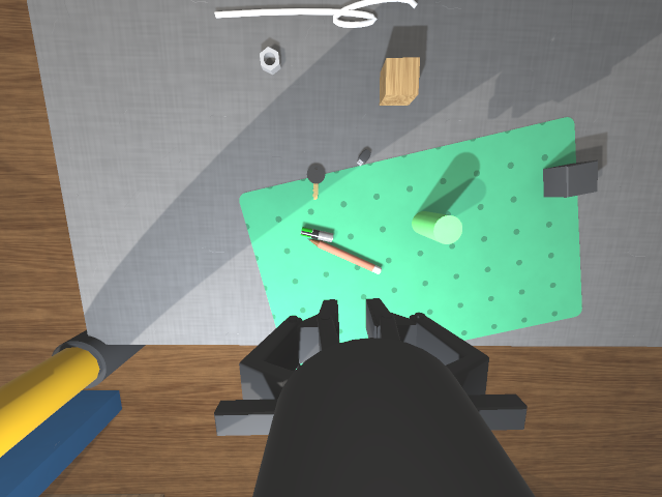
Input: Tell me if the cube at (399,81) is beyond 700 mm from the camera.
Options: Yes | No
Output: No
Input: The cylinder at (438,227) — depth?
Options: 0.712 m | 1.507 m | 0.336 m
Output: 0.336 m
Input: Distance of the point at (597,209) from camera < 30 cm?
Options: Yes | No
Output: No
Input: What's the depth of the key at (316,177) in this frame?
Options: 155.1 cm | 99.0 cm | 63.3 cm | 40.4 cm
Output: 40.4 cm
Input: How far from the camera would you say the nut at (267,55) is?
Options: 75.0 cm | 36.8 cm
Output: 36.8 cm
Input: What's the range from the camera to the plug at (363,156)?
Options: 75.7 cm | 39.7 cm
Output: 39.7 cm
